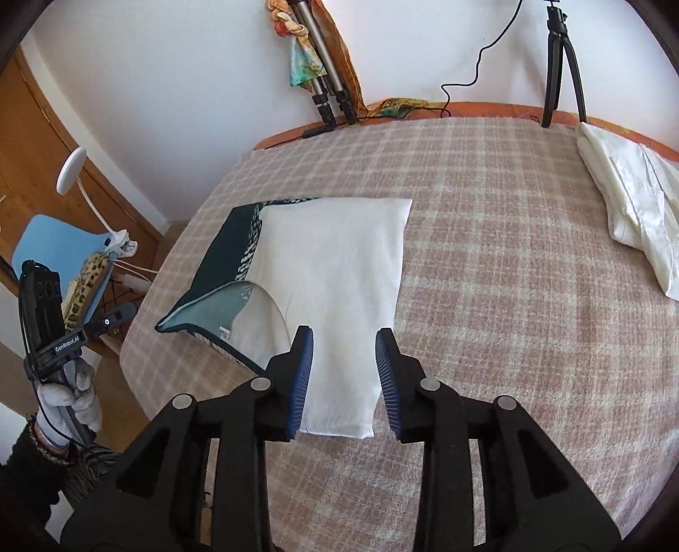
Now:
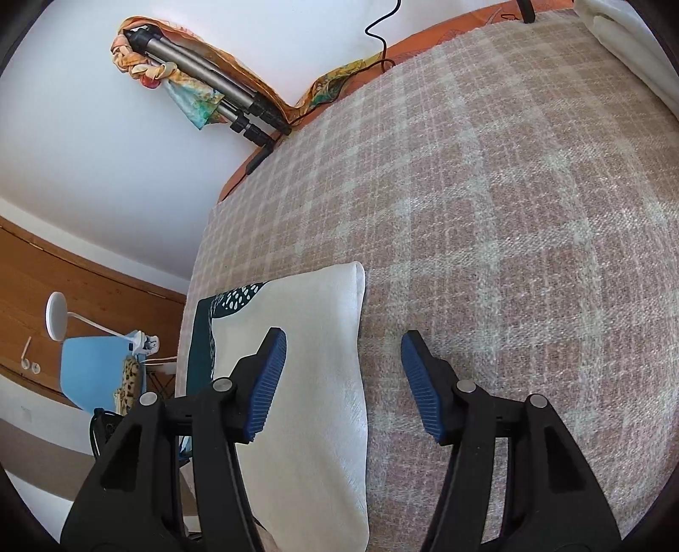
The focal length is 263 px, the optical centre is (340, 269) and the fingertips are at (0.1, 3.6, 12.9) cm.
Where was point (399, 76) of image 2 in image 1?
[452, 124]
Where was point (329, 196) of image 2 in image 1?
[388, 170]
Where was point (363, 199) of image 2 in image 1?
[414, 178]
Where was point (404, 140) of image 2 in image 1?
[445, 159]
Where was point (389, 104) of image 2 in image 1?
[440, 138]
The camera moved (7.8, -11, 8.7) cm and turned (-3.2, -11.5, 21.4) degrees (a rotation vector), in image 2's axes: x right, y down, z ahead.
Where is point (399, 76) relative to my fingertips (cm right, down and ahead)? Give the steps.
Match in image 1: (452, 124)
Lens distortion: too large to triangulate
Depth ~ 19.8 cm
Right of the camera ~ 5.6 cm
Down from the camera ~ -18.7 cm
Offset = (right, down, depth) - fingertips = (5.6, -18.7, 19.8) - (0.1, 3.6, 12.9) = (5.5, -22.3, 6.9) cm
Between the fingers? no
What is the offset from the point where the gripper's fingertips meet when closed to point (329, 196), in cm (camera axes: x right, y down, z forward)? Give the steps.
Match in image 1: (388, 170)
Lens distortion: small
Corrected for the turn = (388, 170) rotated by (3.2, 11.5, -21.4) degrees = (400, 127)
Disparity in x = 400 - 329 = 71 px
Pixels from centre = 400 - 340 = 60 px
Depth = (focal length * move right - pixels from centre * move ahead) / disparity = (263 * 7.8 - 60 * 8.7) / 71 = (2051.4 - 522) / 71 = 1529.4 / 71 = 21.5 cm
Right of the camera ~ -1.0 cm
Down from the camera ~ -6.2 cm
Offset = (right, down, depth) - fingertips = (-1.0, -6.2, 21.5) - (0.1, 3.6, 12.9) = (-1.1, -9.8, 8.6) cm
Between the fingers? no
